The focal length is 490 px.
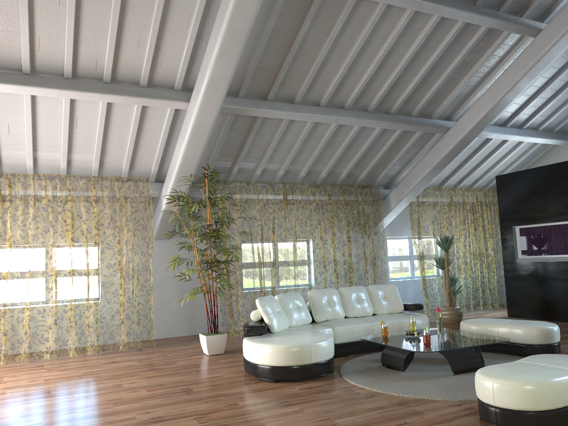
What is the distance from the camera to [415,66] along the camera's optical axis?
7038 millimetres

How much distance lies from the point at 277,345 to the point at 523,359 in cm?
220

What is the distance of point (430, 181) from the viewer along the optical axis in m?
8.87

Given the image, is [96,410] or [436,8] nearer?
[96,410]

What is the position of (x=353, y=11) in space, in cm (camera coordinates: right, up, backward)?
(84, 243, -595)

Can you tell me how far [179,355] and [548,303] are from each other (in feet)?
19.9

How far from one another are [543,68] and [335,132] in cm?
307

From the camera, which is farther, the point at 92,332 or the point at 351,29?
the point at 92,332

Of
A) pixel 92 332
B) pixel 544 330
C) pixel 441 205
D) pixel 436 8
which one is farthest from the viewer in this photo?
pixel 441 205

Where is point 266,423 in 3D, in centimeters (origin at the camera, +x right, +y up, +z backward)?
(-13, -156, -365)

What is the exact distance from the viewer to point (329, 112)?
23.6 ft

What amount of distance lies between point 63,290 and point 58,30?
32.1ft

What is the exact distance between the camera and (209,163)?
25.5 ft

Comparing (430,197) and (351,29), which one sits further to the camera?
(430,197)

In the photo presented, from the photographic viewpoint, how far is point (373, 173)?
9.29m

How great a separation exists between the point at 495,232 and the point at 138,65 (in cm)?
1517

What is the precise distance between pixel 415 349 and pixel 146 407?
8.19ft

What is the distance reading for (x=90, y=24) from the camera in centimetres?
527

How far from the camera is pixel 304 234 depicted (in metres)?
12.8

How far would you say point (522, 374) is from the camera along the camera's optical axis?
10.9 ft

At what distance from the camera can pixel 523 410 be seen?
10.4 feet

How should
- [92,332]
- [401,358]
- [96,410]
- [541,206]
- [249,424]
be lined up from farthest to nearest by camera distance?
[92,332] > [541,206] > [401,358] > [96,410] > [249,424]

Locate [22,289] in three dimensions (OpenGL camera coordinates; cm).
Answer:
(-713, -209, -1341)
